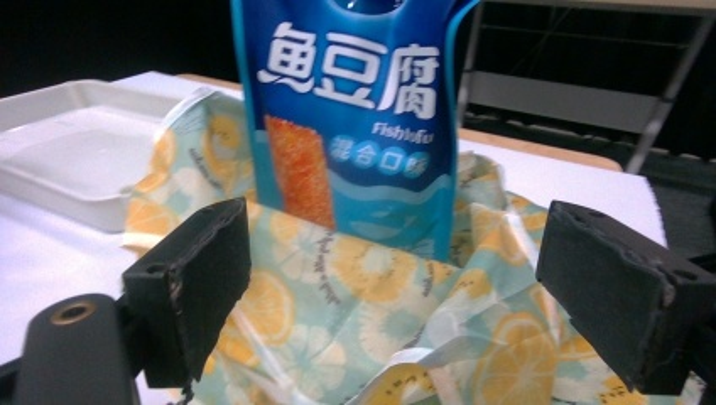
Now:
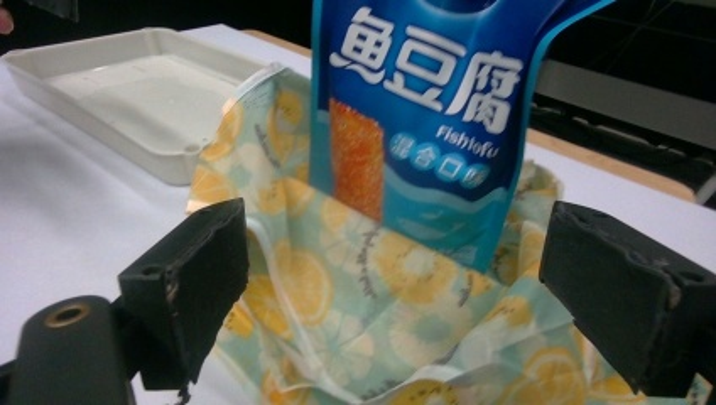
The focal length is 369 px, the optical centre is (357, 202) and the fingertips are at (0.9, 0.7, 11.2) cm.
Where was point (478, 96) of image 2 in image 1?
[405, 88]
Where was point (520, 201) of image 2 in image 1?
[467, 189]
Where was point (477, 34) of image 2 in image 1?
[393, 31]
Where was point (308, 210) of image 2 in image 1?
[257, 227]
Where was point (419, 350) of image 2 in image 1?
[392, 347]
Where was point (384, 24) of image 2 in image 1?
[305, 35]
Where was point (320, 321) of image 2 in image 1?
[285, 338]
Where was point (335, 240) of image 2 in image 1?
[289, 253]
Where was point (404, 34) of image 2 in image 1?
[326, 41]
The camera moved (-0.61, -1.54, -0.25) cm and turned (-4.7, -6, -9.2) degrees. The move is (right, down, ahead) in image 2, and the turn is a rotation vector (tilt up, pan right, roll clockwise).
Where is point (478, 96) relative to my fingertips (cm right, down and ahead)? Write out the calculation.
Same point in image 1: (405, 88)
Lens distortion: small
Corrected for the turn = (405, 88) rotated by (4.7, 6, 9.2) degrees = (468, 64)
Shift in y = 64 - 96 = -32 px
Pixels from centre = 64 - 202 = -138 px
Depth = (focal length · move down - pixels from centre · move ahead) / shift = (369 · (-1.54) - (-138) · (-0.25)) / (-32) = (-568.26 - 34.5) / (-32) = -602.76 / (-32) = 18.8 cm
Right of the camera = (x - centre x) · depth / focal length = (478 - 357) · 18.8 / 369 = 6.2 cm
Down from the camera = (y - centre y) · depth / focal length = (96 - 202) · 18.8 / 369 = -5.4 cm
From the fingertips = (right, down, depth) - fingertips = (6.2, -5.4, 18.8) - (0.9, 0.7, 11.2) = (5.3, -6.1, 7.6) cm
If I closed now, would that point be between the fingertips? no
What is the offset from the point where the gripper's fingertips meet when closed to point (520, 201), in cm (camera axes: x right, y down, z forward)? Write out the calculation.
Same point in image 1: (467, 189)
Lens distortion: small
Corrected for the turn = (467, 189) rotated by (4.7, 6, 9.2) degrees = (514, 179)
Shift in y = 179 - 201 = -22 px
Pixels from centre = 179 - 202 = -23 px
Depth = (focal length · move down - pixels from centre · move ahead) / shift = (369 · (-1.54) - (-23) · (-0.25)) / (-22) = (-568.26 - 5.75) / (-22) = -574.01 / (-22) = 26.1 cm
Right of the camera ≈ 11.7 cm
Down from the camera ≈ 0.0 cm
From the fingertips = (right, down, depth) - fingertips = (11.7, 0.0, 26.1) - (0.9, 0.7, 11.2) = (10.8, -0.7, 14.9) cm
If I closed now, would that point be between the fingertips? no
